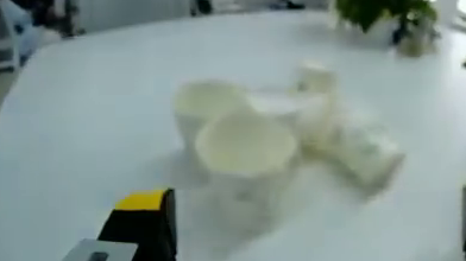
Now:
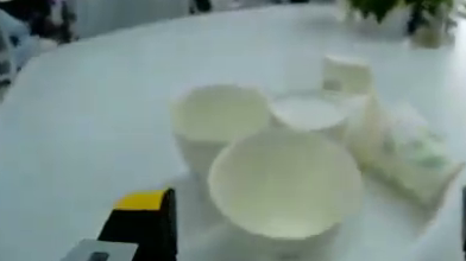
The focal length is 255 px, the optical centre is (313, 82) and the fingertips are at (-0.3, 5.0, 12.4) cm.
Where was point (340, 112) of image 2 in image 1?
[297, 105]
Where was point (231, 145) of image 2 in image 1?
[214, 120]
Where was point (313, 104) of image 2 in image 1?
[279, 98]
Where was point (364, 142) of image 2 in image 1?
[319, 132]
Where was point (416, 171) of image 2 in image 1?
[358, 156]
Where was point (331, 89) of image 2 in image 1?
[301, 89]
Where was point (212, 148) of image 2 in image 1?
[202, 123]
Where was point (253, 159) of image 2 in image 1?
[230, 131]
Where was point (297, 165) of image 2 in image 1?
[257, 137]
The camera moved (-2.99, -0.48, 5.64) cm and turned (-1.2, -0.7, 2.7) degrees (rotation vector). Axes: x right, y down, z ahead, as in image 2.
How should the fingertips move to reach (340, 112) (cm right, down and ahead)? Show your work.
Same point in image 1: (297, 105)
Lens distortion: small
Without the rotation = (297, 105) rotated by (1.2, 0.7, -2.7) degrees = (301, 100)
Parallax in x = 301 − 340 = -39 px
Pixels from centre = 301 − 313 = -12 px
Depth = (focal length × move right − pixels from centre × move ahead) ÷ parallax = (255 × (-2.99) − (-12) × 5.64) ÷ (-39) = (-762.45 − (-67.68)) ÷ (-39) = -694.77 ÷ (-39) = 17.8 cm
Right of the camera = (x − centre x) × depth ÷ focal length = (340 − 313) × 17.8 ÷ 255 = 1.9 cm
Down from the camera = (y − centre y) × depth ÷ focal length = (112 − 82) × 17.8 ÷ 255 = 2.1 cm
From the fingertips = (right, down, depth) − fingertips = (1.9, 2.1, 17.8) − (-0.3, 5.0, 12.4) = (2.2, -2.9, 5.4) cm
Would the fingertips close on that exact spot? no
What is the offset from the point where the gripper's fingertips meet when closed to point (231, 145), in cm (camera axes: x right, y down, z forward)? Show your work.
Same point in image 1: (214, 120)
Lens distortion: small
Without the rotation = (214, 120) rotated by (1.2, 0.7, -2.7) degrees = (220, 119)
Parallax in y = 119 − 145 = -26 px
Pixels from centre = 119 − 82 = 37 px
Depth = (focal length × move down − pixels from centre × move ahead) ÷ parallax = (255 × (-0.48) − 37 × 5.64) ÷ (-26) = (-122.4 − 208.68) ÷ (-26) = -331.08 ÷ (-26) = 12.7 cm
Right of the camera ≈ -4.4 cm
Down from the camera ≈ 3.3 cm
From the fingertips = (right, down, depth) − fingertips = (-4.4, 3.3, 12.7) − (-0.3, 5.0, 12.4) = (-4.1, -1.7, 0.3) cm
Would the fingertips close on that exact spot? maybe
